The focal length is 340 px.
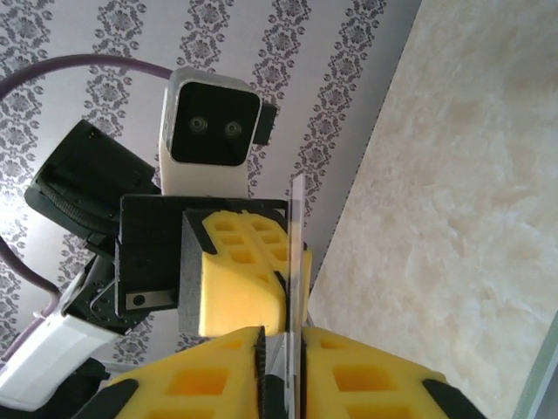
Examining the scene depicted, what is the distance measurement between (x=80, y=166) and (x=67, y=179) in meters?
0.01

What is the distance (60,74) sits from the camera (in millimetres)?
573

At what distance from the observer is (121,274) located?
0.17 meters

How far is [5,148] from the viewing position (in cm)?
59.3

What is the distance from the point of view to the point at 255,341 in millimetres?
80

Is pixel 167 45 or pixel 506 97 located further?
pixel 167 45

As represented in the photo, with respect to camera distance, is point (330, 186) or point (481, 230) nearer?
point (481, 230)

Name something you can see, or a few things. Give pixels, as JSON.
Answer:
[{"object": "card", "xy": [296, 263]}]

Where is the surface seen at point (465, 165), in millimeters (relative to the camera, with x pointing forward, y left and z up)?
(396, -216, 56)

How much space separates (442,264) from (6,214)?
73.3 centimetres

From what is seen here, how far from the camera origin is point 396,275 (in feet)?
1.54

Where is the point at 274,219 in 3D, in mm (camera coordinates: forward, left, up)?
(176, 3, -3)

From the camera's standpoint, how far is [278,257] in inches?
5.83

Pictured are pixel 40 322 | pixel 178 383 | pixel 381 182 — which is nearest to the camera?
pixel 178 383

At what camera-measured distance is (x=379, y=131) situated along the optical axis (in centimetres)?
61.1

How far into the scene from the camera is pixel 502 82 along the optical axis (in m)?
0.37

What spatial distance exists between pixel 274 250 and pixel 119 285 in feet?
0.28

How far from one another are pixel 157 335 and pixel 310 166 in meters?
0.50
